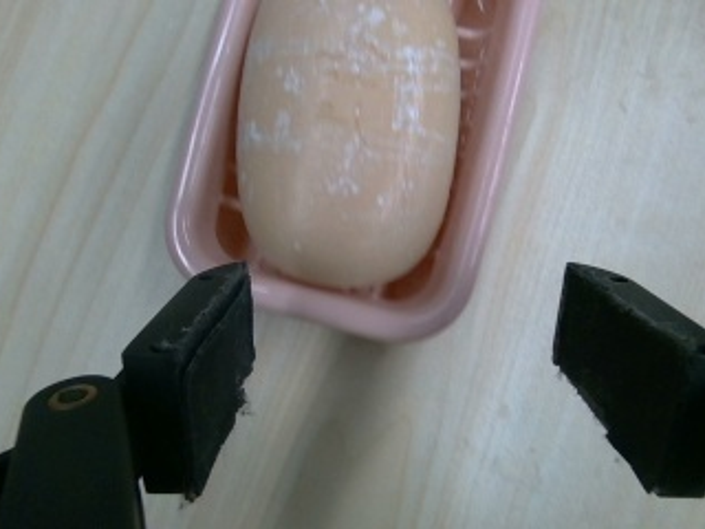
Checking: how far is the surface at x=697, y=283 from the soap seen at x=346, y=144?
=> Around 5.1 inches
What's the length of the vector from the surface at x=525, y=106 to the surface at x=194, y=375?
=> Around 5.5 inches
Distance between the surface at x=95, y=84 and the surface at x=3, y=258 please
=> Around 2.6 inches
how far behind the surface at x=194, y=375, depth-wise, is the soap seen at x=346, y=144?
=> Around 1.8 inches
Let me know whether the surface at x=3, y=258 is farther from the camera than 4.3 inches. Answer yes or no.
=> Yes
